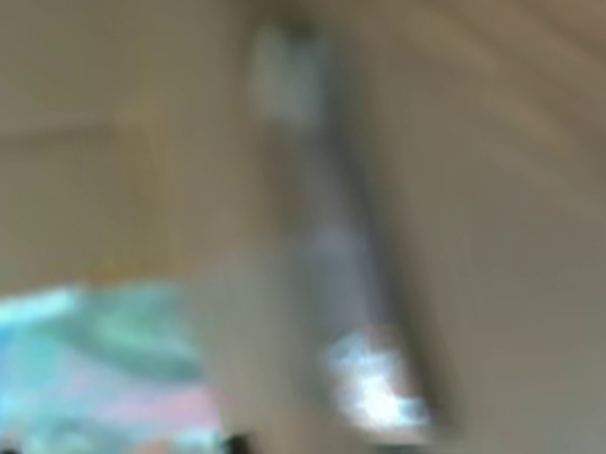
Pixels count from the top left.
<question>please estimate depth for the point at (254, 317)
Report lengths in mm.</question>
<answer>It's about 486 mm away.</answer>
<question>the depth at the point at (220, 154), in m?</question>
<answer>0.493 m or so.</answer>
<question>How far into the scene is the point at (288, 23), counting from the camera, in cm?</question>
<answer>That's 31.8 cm.</answer>
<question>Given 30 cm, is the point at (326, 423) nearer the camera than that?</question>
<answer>no</answer>
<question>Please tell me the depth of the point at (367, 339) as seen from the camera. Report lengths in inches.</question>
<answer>About 10.8 in from the camera.</answer>
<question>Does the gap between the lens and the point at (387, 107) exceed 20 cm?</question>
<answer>yes</answer>
